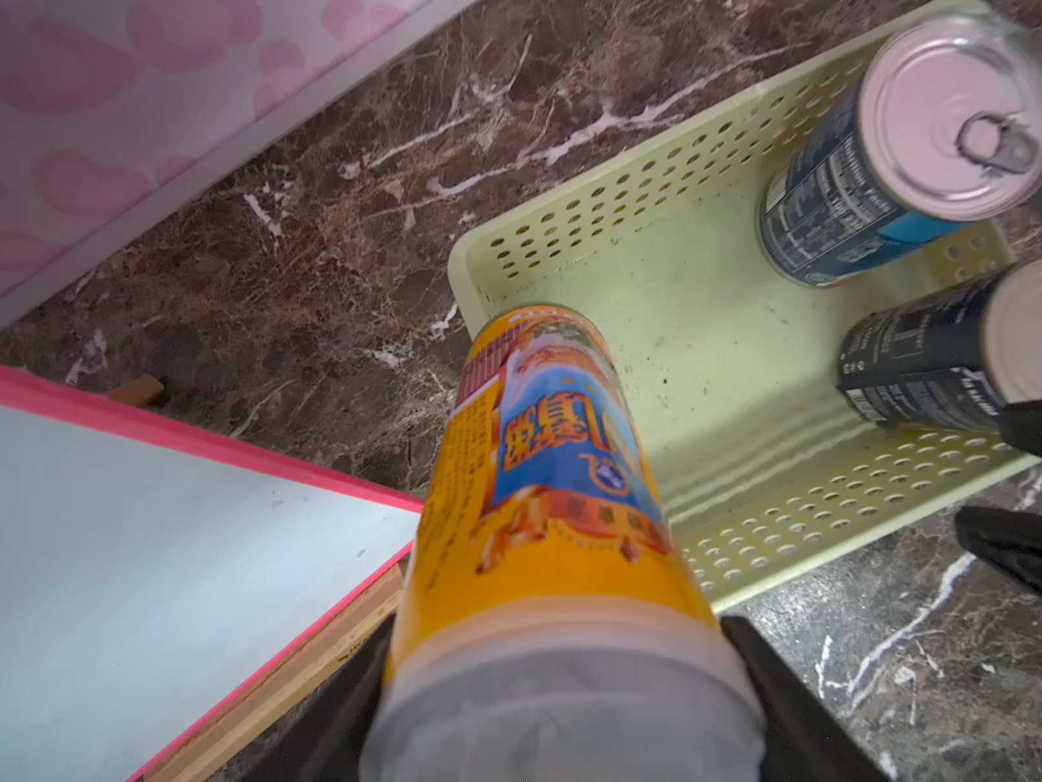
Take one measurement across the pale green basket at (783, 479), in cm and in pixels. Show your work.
Real size ≈ 20.9 cm
Edge pixels: (702, 113), (896, 528)
Size in the image = √((896 − 702)² + (528 − 113)²) = 458 px
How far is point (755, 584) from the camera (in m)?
0.208
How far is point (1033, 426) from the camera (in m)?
0.141
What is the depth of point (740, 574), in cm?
22.1
